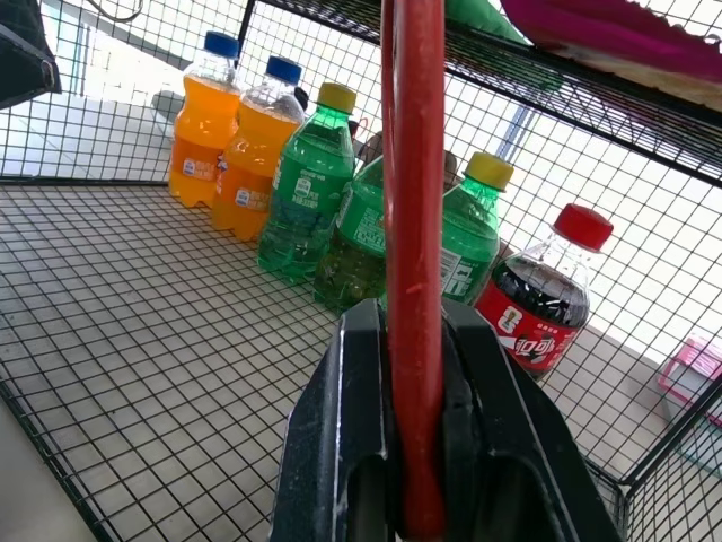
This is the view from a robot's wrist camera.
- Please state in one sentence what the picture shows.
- The picture shows a black gripper and a red bar in front of a wire-mesh shelf that holds a row of bottled drinks.
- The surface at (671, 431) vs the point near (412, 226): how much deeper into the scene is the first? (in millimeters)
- approx. 226 millimeters
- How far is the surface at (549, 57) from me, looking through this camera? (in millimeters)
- approx. 133 millimeters
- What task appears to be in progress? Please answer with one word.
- Grasping
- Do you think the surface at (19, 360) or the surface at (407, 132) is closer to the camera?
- the surface at (407, 132)
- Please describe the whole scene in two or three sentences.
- A row of plastic drink bottles stands on a black wire-mesh shelf, including two with orange liquid and blue caps, green ones with yellow-green caps, and one with dark liquid and a red cap. A red bar and the black jaws of a gripper occupy the foreground. Part of an upper mesh shelf holding green and magenta packages is visible at the top.
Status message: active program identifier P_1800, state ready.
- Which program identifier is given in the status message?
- The program identifier given is P_1800.
